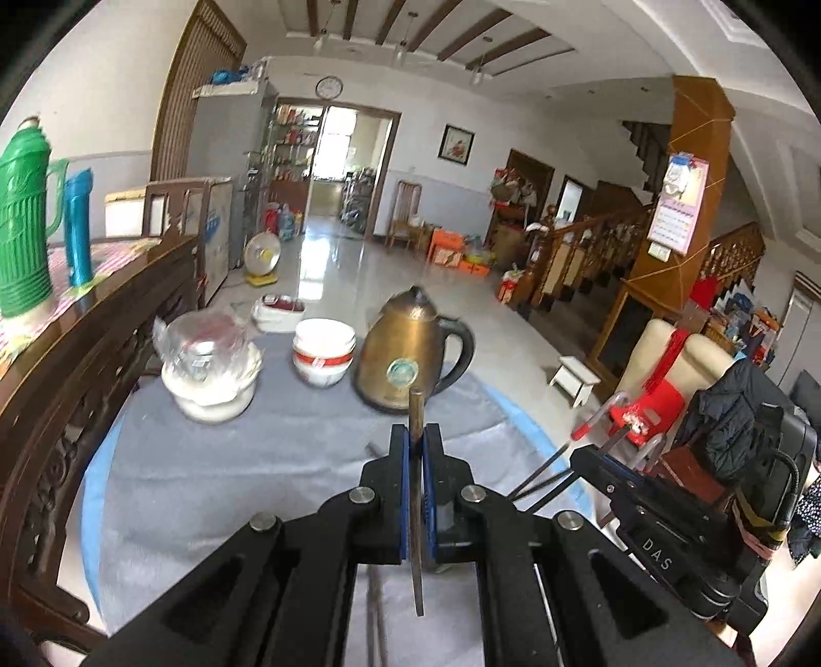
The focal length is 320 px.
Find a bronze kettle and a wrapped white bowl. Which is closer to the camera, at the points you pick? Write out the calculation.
Bronze kettle: at (406, 354), depth ≈ 54.5 cm
Wrapped white bowl: at (211, 367), depth ≈ 40.1 cm
Depths: 40.1 < 54.5
Closer to the camera: wrapped white bowl
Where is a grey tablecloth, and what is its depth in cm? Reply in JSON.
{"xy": [231, 477], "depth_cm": 38.5}
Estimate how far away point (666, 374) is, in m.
1.343
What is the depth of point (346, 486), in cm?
43.6
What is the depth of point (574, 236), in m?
2.856
